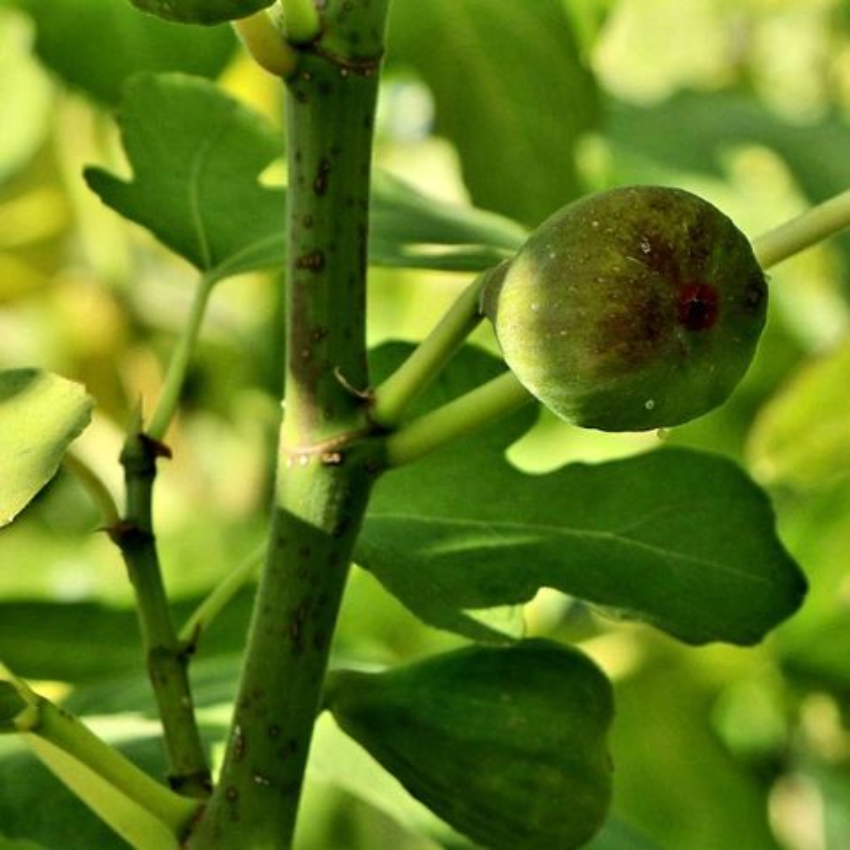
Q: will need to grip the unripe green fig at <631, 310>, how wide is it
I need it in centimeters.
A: 3.8 cm
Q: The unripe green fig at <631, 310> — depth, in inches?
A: 17.4 in
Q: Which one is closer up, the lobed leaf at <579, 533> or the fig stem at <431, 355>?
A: The fig stem
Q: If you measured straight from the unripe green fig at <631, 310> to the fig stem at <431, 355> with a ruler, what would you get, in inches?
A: 2.0 in
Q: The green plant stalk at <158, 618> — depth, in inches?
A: 20.9 in
